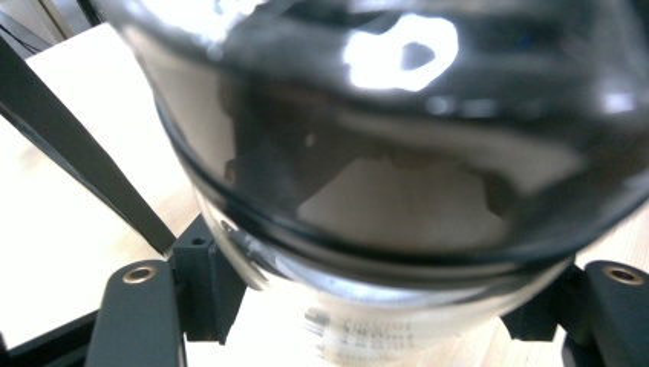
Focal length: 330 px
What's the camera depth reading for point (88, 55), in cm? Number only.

38.0

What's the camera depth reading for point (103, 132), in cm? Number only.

30.4

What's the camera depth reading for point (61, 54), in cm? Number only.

38.3

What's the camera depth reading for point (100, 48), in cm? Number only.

38.7

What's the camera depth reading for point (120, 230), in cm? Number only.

24.3

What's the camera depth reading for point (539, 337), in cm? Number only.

7.4

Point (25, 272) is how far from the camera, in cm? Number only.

22.6

